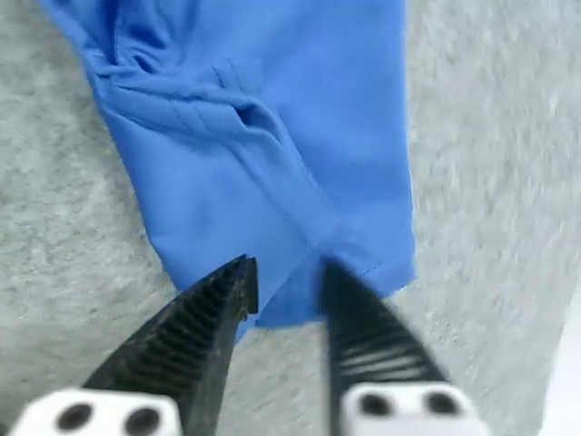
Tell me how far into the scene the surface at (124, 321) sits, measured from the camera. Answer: 19.7 centimetres
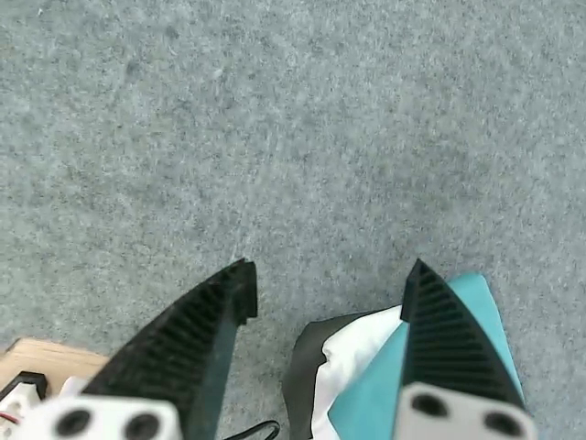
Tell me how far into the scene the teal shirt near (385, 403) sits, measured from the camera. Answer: 26.4 centimetres
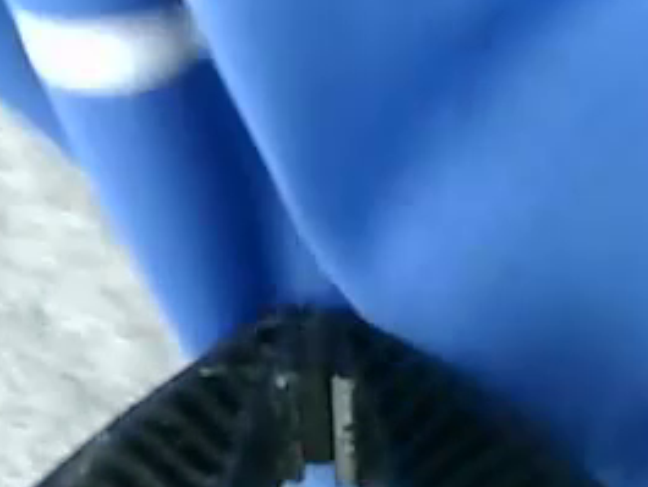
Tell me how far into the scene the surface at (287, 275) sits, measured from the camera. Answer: 14.0 centimetres
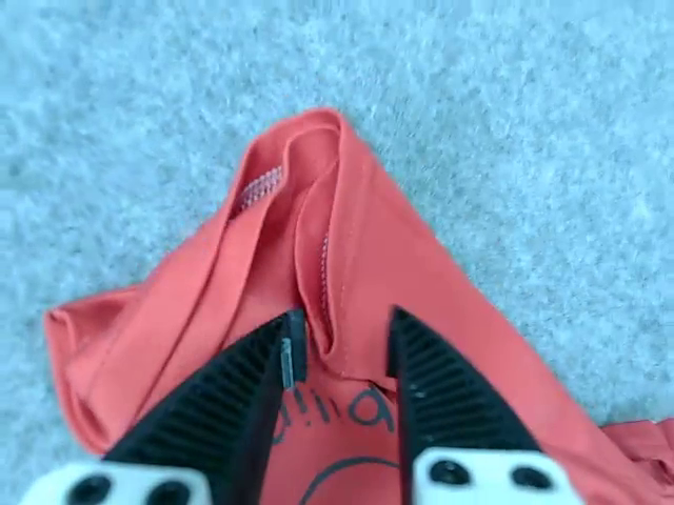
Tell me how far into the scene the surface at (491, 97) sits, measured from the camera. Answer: 17.5 centimetres
